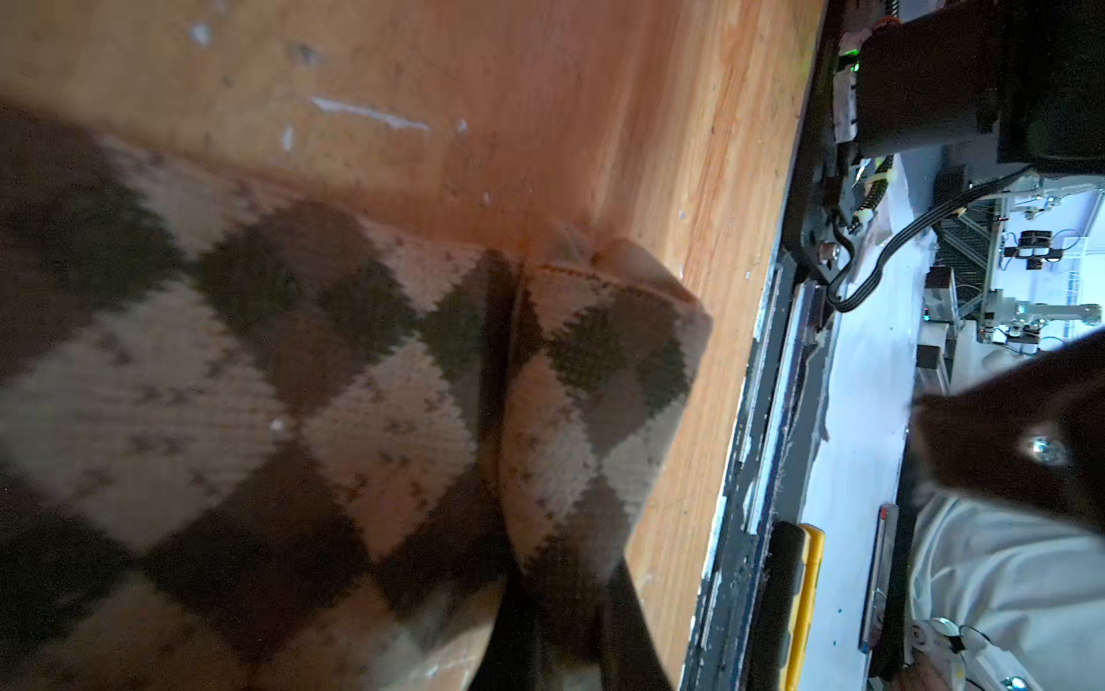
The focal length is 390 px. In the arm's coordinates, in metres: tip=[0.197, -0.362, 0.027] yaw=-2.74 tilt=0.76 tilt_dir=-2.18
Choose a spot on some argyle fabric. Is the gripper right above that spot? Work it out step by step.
Argyle fabric: pixel (328, 418)
Going straight down, the gripper lands at: (520, 526)
Error right in the picture ≈ -0.046 m
Error up in the picture ≈ 0.040 m
Picture right, in the arm's axes = (cos(yaw), sin(yaw)) = (cos(-2.74), sin(-2.74)) = (-0.920, -0.391)
Picture up, in the arm's axes = (-sin(yaw), cos(yaw)) = (0.391, -0.920)
Move = error right * picture right + error up * picture up = -0.046 * (-0.920, -0.391) + 0.040 * (0.391, -0.920) = (0.058, -0.019) m
New position = tip + move = (0.197, -0.362) + (0.058, -0.019) = (0.255, -0.381) m
Distance to move = sqrt(0.058^2 + (-0.019)^2) = 0.061 m
Lined up (within 0.02 m)? 0.061 >= 0.02, so no
